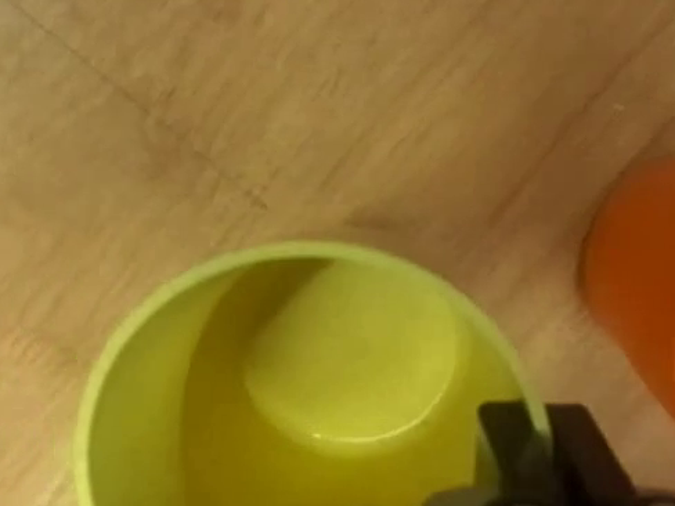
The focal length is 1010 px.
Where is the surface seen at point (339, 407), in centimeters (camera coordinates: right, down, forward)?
(0.1, 3.7, 24.3)

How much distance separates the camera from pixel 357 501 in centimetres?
22.7

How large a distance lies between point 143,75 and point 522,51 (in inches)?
3.67

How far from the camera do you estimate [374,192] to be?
262 mm

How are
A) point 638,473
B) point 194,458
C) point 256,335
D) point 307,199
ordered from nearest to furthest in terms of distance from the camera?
point 194,458 → point 256,335 → point 307,199 → point 638,473

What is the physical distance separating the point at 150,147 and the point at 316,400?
7.4cm

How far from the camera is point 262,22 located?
25.0cm

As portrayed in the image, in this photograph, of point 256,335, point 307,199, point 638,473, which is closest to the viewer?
point 256,335

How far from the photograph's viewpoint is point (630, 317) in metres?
0.222

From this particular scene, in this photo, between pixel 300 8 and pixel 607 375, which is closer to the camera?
pixel 300 8

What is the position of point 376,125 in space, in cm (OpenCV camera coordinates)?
(1.0, -3.2, 25.8)

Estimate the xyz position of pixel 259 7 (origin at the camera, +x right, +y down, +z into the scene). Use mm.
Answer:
(-19, -58, 249)

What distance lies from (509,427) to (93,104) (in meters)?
0.142

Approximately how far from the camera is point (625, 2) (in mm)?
259

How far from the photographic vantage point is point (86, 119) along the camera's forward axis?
0.821 ft

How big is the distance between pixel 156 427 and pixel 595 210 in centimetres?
13.5

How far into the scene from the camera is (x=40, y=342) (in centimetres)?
26.0

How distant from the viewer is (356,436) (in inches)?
9.60

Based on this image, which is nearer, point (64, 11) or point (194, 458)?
point (194, 458)

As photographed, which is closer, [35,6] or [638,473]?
[35,6]

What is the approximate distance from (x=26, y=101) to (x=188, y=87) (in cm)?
3.8

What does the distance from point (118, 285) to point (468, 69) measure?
10.4cm

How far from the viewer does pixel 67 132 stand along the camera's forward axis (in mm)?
250
